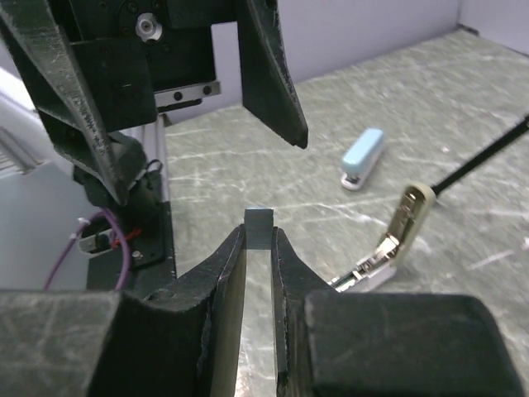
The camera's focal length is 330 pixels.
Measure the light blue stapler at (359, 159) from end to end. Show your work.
Real span ≈ 10.5 cm
Endpoints: (344, 187), (376, 128)
Span in the image = √((376 - 344)² + (187 - 128)²) = 67 px
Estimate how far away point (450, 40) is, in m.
0.71
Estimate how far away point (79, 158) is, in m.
0.16
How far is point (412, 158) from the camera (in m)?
0.49
